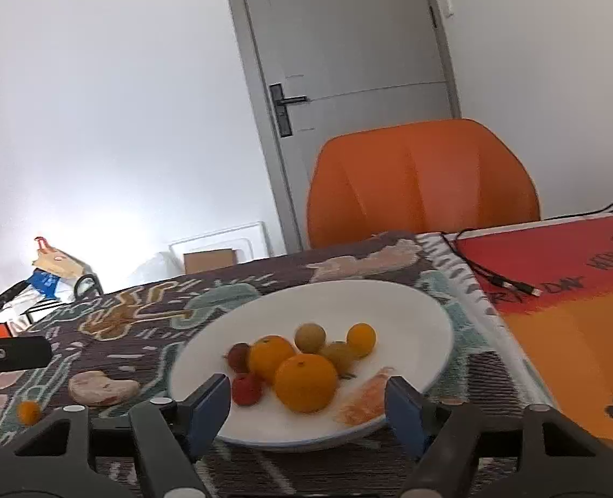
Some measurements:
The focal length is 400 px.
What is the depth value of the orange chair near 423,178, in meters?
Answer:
0.817 meters or so.
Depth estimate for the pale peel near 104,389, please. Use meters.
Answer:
About 0.308 meters from the camera.
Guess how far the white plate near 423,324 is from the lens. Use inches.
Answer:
That's 11.2 inches.
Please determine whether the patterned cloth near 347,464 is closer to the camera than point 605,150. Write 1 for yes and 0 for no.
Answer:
1
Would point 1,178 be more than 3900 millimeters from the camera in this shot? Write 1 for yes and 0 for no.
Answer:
0
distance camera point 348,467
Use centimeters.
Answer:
Roughly 20.3 centimeters from the viewpoint.
